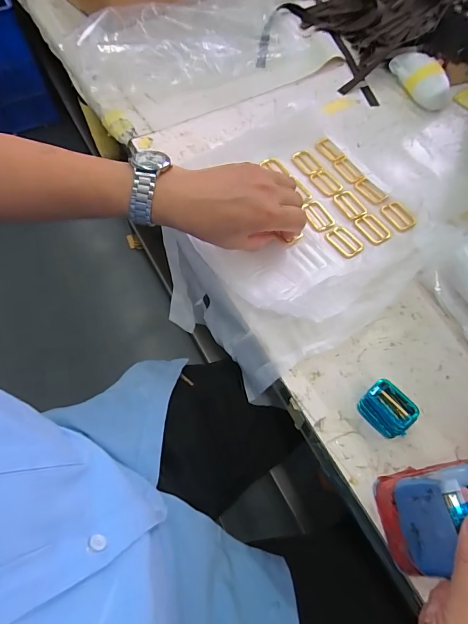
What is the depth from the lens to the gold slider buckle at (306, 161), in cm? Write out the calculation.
Edge pixels: (296, 152), (315, 173)
Actual span parallel to the image plane ≈ 3.9 cm
Apparent span = √((315 − 296)² + (173 − 152)²) = 28 px
Focal length ≈ 360 px
Distance from the camera = focal length × actual span / apparent span = 360 × 3.9 / 28 = 50.1 cm
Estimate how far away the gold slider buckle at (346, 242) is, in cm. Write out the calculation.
Edge pixels: (330, 229), (356, 255)
Actual span parallel to the image plane ≈ 4.6 cm
Apparent span = √((356 − 330)² + (255 − 229)²) = 37 px
Distance from the camera = focal length × actual span / apparent span = 360 × 4.6 / 37 = 44.8 cm
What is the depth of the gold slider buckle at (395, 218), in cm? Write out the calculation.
Edge pixels: (386, 204), (410, 229)
Actual span parallel to the image plane ≈ 4.5 cm
Apparent span = √((410 − 386)² + (229 − 204)²) = 35 px
Distance from the camera = focal length × actual span / apparent span = 360 × 4.5 / 35 = 46.3 cm
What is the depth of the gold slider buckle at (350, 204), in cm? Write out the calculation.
Edge pixels: (338, 193), (360, 217)
Actual span parallel to the image plane ≈ 4.2 cm
Apparent span = √((360 − 338)² + (217 − 193)²) = 33 px
Distance from the camera = focal length × actual span / apparent span = 360 × 4.2 / 33 = 45.8 cm
